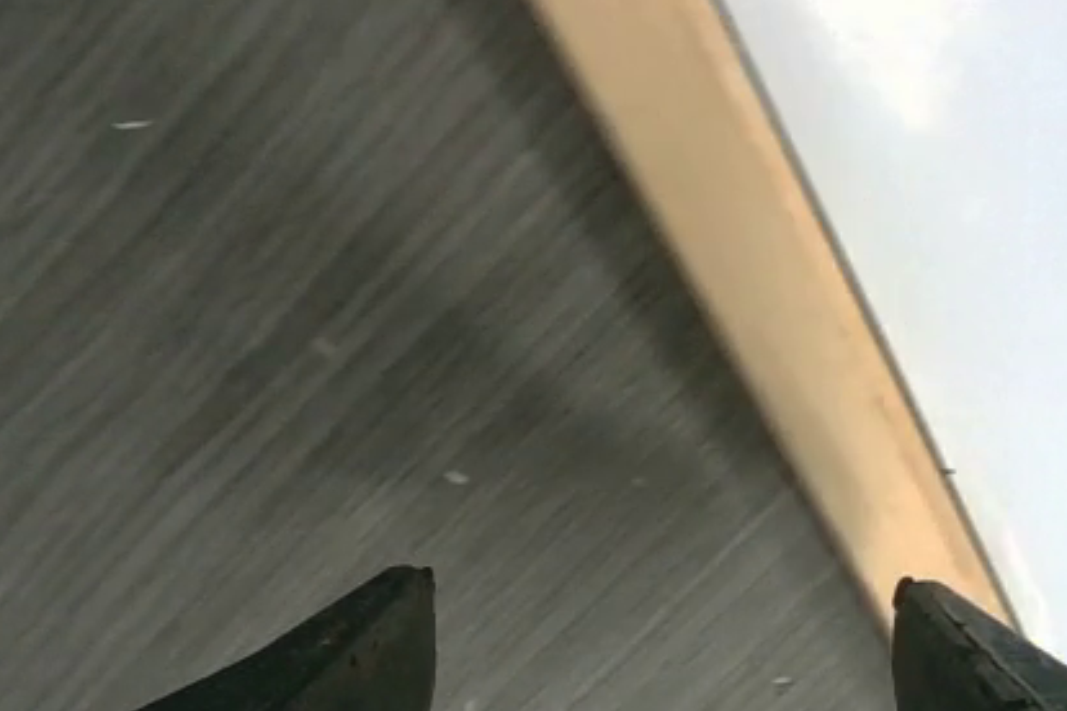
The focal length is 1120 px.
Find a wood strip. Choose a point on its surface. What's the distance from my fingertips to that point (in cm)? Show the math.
Where the fingertips would meet: at (658, 589), depth ≈ 14.9 cm
Wood strip: at (720, 191), depth ≈ 14.9 cm
Forward = object depth − fingertip depth = 14.9 − 14.9 = 0.0 cm
Right of the fingertips ≈ 0.8 cm
Down from the fingertips ≈ -5.3 cm
Total distance = √(forward² + right² + down²) = √(0.0² + 0.8² + (-5.3)²) = 5.4 cm
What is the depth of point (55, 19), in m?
0.13
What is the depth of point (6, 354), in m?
0.14
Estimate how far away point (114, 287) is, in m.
0.14
